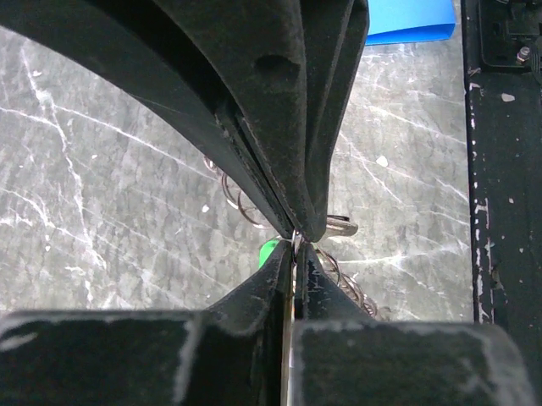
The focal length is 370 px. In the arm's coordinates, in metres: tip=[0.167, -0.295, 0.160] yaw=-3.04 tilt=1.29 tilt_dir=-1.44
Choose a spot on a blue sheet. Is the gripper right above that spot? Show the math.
Blue sheet: at (406, 20)
Spot straight below the gripper: (297, 248)
Gap right in the picture: about 0.083 m
Gap up in the picture: about 0.259 m
Picture right, in the arm's axes = (cos(yaw), sin(yaw)) = (cos(-3.04), sin(-3.04)) = (-0.995, -0.101)
Picture up, in the arm's axes = (-sin(yaw), cos(yaw)) = (0.101, -0.995)
Move = gap right * picture right + gap up * picture up = 0.083 * (-0.995, -0.101) + 0.259 * (0.101, -0.995) = (-0.056, -0.266) m
Target = tip + move = (0.167, -0.295) + (-0.056, -0.266) = (0.111, -0.561) m
Length of the move = sqrt((-0.056)^2 + (-0.266)^2) = 0.272 m
Lined up (within 0.02 m)? 0.272 >= 0.02, so no
